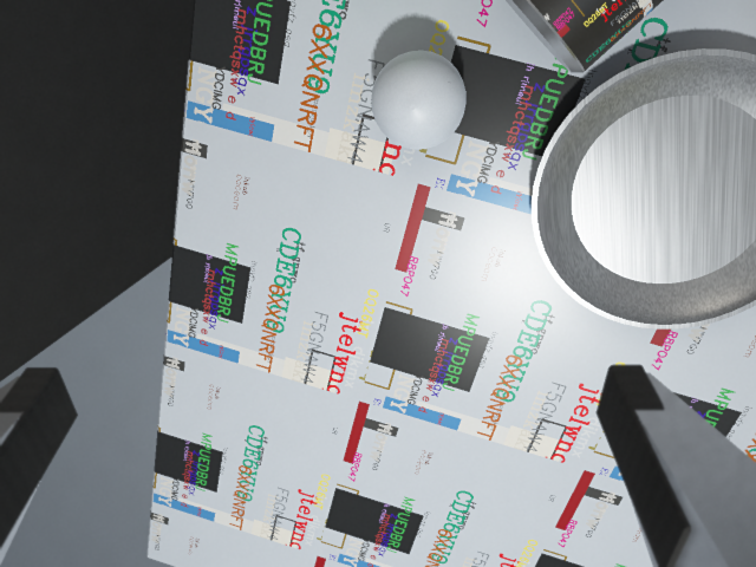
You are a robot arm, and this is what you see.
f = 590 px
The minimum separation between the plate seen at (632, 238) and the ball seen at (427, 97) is 5.1 centimetres.
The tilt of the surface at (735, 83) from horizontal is 28 degrees.
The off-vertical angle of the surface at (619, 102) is 62 degrees.
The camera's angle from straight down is 26 degrees.
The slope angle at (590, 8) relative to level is 22 degrees.
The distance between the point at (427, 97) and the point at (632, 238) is 15.7 centimetres.
